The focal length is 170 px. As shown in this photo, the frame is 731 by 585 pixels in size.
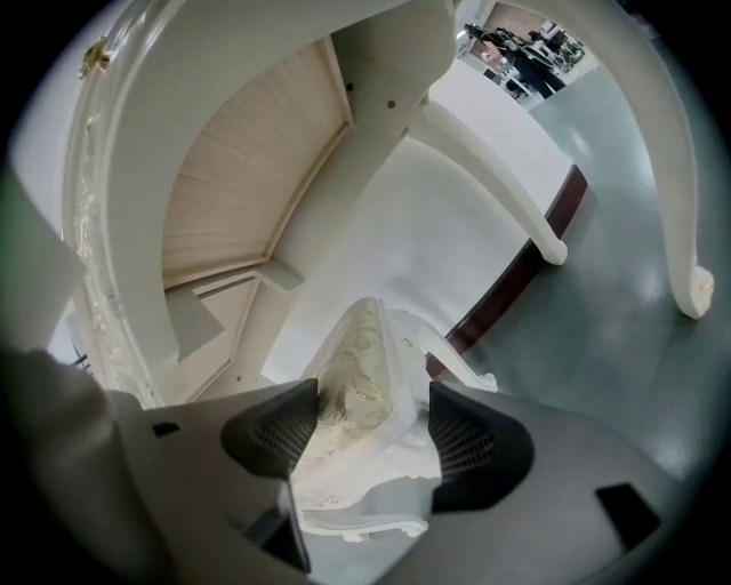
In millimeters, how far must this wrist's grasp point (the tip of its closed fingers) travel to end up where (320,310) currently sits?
389

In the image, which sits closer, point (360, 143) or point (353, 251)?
point (360, 143)

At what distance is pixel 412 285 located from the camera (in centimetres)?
45.9

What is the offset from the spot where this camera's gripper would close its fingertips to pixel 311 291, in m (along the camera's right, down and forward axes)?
(-0.151, -0.061, 0.353)

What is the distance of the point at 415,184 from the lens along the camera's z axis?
0.347 m

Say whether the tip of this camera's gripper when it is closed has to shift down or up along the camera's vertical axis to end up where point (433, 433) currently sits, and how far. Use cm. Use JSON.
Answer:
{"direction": "down", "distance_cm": 2.2}

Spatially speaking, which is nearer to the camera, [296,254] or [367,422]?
[367,422]

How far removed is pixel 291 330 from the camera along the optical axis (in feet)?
1.624

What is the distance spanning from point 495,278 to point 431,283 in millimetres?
193

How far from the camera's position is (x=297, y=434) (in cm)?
6.9

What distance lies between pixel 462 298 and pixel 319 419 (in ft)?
1.592

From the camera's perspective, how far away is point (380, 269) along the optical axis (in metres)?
0.440

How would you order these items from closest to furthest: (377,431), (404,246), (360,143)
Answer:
(377,431) → (360,143) → (404,246)

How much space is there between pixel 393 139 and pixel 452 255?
1.016ft

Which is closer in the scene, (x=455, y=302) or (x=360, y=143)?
(x=360, y=143)

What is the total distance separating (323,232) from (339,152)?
17.9 centimetres

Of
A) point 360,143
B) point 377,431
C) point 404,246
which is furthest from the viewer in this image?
point 404,246

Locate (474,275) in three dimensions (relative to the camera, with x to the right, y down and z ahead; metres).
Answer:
(0.294, -0.053, 0.435)

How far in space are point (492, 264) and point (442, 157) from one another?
0.306m

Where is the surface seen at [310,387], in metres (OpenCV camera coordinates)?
(-0.030, 0.048, 0.080)

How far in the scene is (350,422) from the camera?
75 millimetres

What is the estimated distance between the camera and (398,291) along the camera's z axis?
46.6 cm

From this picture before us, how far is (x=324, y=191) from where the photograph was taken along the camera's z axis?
0.333 meters

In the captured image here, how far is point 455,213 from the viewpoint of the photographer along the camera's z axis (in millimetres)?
373

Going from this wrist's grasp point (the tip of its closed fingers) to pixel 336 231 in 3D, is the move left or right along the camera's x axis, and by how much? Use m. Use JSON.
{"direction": "left", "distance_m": 0.067}

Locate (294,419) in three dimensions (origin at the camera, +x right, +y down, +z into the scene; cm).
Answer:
(-3.5, 5.9, 6.7)
